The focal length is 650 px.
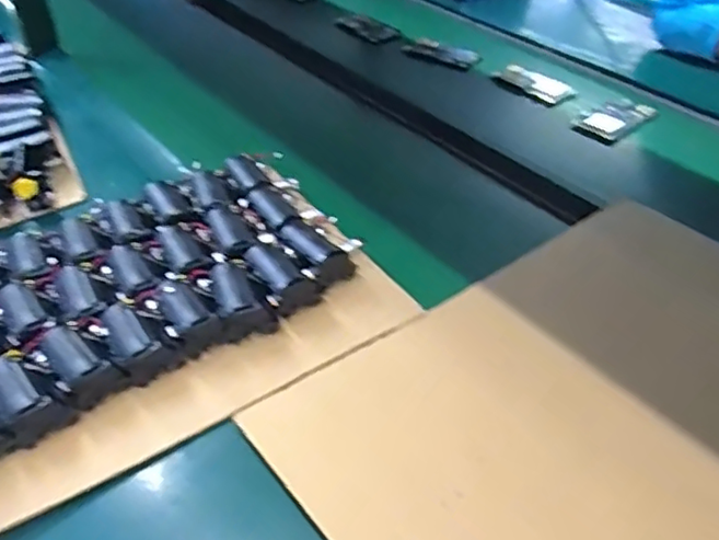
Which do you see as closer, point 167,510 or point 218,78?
point 167,510

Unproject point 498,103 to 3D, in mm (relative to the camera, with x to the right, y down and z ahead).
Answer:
(217, -260, 1010)

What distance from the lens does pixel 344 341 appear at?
57.1cm

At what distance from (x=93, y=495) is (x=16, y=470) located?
6.2 centimetres

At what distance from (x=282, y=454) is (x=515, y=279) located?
0.28 metres

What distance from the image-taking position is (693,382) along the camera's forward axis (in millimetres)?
544

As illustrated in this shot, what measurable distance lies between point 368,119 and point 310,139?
14.9 cm

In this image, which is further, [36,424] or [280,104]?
[280,104]

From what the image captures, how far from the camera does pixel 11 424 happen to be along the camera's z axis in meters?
0.47

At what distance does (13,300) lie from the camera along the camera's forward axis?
0.56 meters

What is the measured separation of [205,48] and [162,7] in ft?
0.40

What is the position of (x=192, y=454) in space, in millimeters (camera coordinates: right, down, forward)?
(-128, 140, 493)

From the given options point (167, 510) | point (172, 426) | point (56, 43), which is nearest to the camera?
point (167, 510)

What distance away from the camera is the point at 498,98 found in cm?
100.8

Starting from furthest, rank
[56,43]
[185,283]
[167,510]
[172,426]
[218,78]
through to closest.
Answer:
[218,78]
[56,43]
[185,283]
[172,426]
[167,510]

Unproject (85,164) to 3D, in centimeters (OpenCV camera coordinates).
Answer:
(-33.9, -13.0, 80.0)

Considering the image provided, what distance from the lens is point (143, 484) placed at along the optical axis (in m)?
0.48

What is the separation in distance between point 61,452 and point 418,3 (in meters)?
1.06

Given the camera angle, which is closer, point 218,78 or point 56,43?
point 56,43

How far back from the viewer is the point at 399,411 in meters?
0.53

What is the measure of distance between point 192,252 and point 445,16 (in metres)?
0.82

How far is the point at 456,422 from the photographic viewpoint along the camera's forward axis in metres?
0.53

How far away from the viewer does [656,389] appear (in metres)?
0.55
